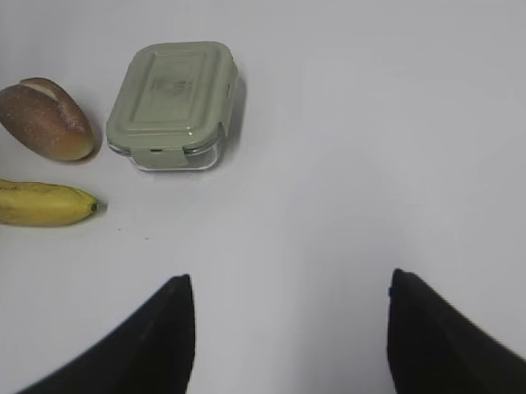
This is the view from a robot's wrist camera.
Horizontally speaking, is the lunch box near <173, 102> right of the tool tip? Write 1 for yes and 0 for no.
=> 0
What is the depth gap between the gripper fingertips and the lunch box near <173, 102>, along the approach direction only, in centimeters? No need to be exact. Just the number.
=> 32
